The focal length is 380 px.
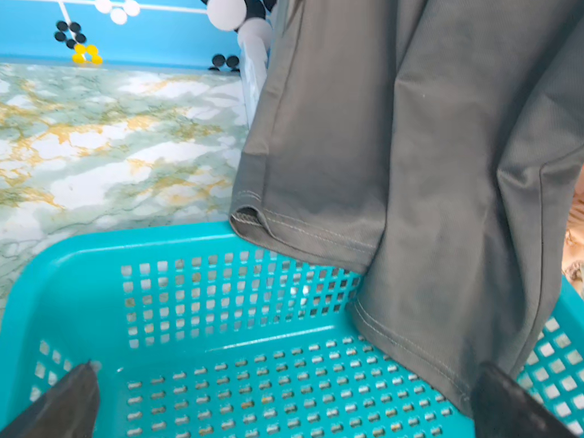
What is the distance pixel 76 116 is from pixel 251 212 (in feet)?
0.935

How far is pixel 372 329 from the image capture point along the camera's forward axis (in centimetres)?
32.9

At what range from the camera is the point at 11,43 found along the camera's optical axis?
0.462 metres

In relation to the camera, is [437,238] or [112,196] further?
[112,196]

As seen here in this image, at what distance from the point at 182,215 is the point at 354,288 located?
0.577ft

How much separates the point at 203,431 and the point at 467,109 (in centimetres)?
28.6

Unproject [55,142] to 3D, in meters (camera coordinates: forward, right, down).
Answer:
(0.386, -0.253, -0.078)

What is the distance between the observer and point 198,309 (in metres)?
0.283

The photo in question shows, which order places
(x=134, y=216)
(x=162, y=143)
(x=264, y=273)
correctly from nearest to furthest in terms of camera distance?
(x=264, y=273) < (x=134, y=216) < (x=162, y=143)

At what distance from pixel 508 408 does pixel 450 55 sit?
0.238 meters

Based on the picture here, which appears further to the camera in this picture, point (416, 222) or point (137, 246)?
point (416, 222)

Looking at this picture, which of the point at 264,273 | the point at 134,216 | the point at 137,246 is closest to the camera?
the point at 137,246

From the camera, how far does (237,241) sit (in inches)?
10.22

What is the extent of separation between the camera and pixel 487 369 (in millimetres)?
99

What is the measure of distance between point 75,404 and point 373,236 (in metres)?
0.235

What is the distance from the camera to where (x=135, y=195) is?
373 mm

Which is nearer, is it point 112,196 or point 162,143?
point 112,196

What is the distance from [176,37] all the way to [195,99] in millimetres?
107

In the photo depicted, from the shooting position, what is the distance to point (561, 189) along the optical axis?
28.1 cm

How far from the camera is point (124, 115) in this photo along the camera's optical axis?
1.420ft

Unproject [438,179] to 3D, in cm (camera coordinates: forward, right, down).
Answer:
(29.6, 11.2, -3.1)

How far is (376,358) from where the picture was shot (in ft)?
1.109

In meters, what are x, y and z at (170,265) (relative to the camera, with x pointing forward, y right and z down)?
(0.252, -0.080, 0.027)
